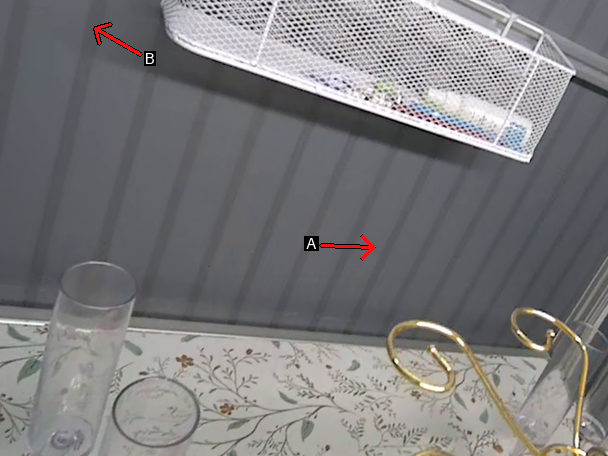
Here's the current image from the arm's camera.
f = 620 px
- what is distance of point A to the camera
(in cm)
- 84.9 centimeters.
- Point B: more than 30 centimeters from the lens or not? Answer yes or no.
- Yes.
